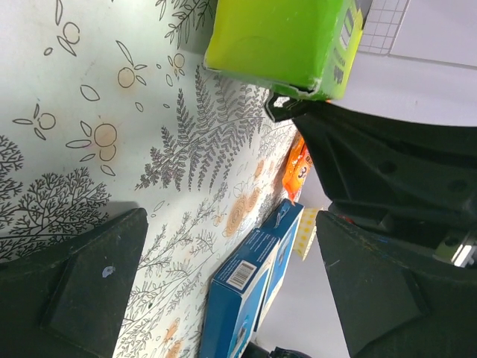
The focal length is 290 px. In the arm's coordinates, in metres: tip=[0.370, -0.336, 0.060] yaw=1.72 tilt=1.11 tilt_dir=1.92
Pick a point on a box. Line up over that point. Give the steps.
Box: at (283, 37)
Going straight down, the gripper lands at: (162, 191)
Error right in the image ≈ 0.029 m
Error up in the image ≈ 0.080 m
Image right, in the arm's axes = (cos(yaw), sin(yaw)) = (cos(1.72), sin(1.72)) = (-0.149, 0.989)
Image up, in the arm's axes = (-sin(yaw), cos(yaw)) = (-0.989, -0.149)
Move = error right × image right + error up × image up = 0.029 × (-0.149, 0.989) + 0.080 × (-0.989, -0.149) = (-0.083, 0.017) m
Target = tip + move = (0.370, -0.336) + (-0.083, 0.017) = (0.287, -0.319) m
Distance to move = √((-0.083)² + 0.017²) = 0.085 m
Lined up before the move (within 0.02 m)? 0.085 ≥ 0.02, so no
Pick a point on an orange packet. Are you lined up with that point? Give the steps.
Orange packet: at (297, 168)
Going straight down, the gripper lands at: (162, 191)
Error right in the image ≈ 0.230 m
Error up in the image ≈ -0.132 m (measured parallel to the ground, though from here the point appears above the landing spot)
Image right, in the arm's axes = (cos(yaw), sin(yaw)) = (cos(1.72), sin(1.72)) = (-0.149, 0.989)
Image up, in the arm's axes = (-sin(yaw), cos(yaw)) = (-0.989, -0.149)
Move = error right × image right + error up × image up = 0.230 × (-0.149, 0.989) + (-0.132) × (-0.989, -0.149) = (0.096, 0.247) m
Target = tip + move = (0.370, -0.336) + (0.096, 0.247) = (0.466, -0.089) m
Distance to move = √(0.096² + 0.247²) = 0.265 m
Lined up (within 0.02 m)? 0.265 ≥ 0.02, so no
